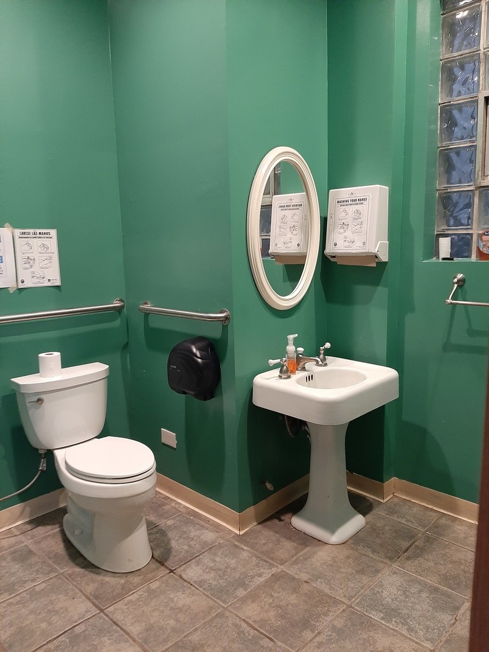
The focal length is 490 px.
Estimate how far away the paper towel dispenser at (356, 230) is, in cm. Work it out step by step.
Opposite edges: (357, 186), (357, 266)
True size ≈ 40.6 cm
Size in the image = 266 - 186 = 80 px
Depth = focal length · true size / size in the image = 490 · 40.6 / 80 = 248.7 cm
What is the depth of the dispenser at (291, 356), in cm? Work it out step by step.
Opposite edges: (291, 334), (291, 375)
True size ≈ 19.9 cm
Size in the image = 375 - 334 = 41 px
Depth = focal length · true size / size in the image = 490 · 19.9 / 41 = 237.8 cm
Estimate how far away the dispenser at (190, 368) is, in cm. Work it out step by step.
Opposite edges: (198, 336), (198, 400)
True size ≈ 30.9 cm
Size in the image = 400 - 336 = 64 px
Depth = focal length · true size / size in the image = 490 · 30.9 / 64 = 236.6 cm
